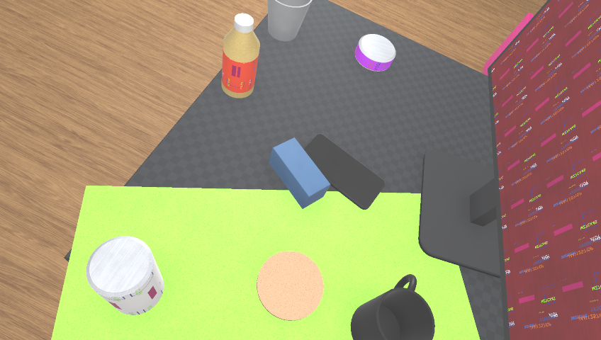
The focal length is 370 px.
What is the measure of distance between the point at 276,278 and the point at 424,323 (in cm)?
20.9

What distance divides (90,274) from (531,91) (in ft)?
2.146

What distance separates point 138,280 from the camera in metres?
0.390

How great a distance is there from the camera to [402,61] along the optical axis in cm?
84.7

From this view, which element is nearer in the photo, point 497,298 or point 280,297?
point 280,297

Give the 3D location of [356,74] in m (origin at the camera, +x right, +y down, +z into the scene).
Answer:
(0.121, -0.206, 0.794)

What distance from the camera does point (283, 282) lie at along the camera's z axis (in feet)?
1.765

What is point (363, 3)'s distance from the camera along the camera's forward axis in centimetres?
220.9

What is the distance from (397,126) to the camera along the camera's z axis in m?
0.744

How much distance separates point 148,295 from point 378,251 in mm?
346

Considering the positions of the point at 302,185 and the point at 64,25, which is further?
the point at 64,25

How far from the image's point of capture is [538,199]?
0.492 m

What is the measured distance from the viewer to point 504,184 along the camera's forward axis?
57.4 centimetres

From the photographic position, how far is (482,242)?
0.638 meters

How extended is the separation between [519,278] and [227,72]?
0.540 metres

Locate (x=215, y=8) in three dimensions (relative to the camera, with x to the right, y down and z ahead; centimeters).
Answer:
(-44.1, -83.2, 191.5)

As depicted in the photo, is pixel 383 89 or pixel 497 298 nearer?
pixel 497 298
